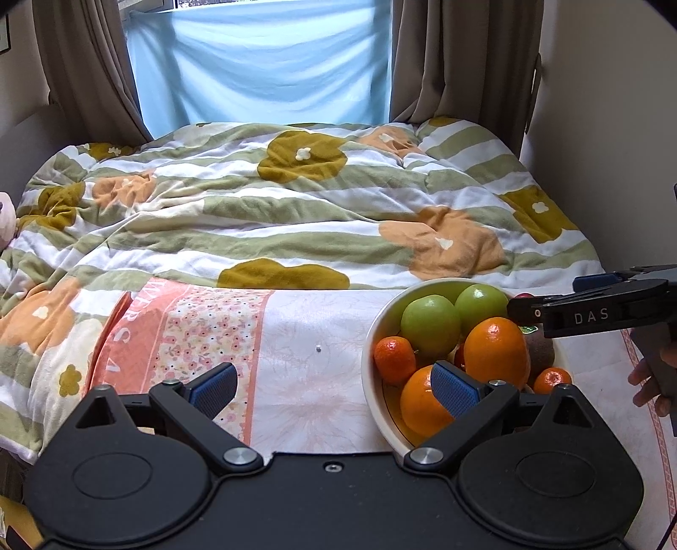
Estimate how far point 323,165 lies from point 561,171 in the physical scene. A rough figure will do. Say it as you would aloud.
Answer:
ninety-two centimetres
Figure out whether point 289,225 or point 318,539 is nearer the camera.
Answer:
point 318,539
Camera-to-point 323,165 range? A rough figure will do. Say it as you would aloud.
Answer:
eighty centimetres
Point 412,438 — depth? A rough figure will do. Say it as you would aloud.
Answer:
twenty-two centimetres
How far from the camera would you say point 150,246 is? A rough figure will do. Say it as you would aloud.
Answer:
sixty-eight centimetres
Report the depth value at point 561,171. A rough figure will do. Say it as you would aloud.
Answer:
ninety-one centimetres
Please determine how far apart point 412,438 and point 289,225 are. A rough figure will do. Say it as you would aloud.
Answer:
fifty-eight centimetres
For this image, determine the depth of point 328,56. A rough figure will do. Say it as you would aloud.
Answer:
one hundred seven centimetres
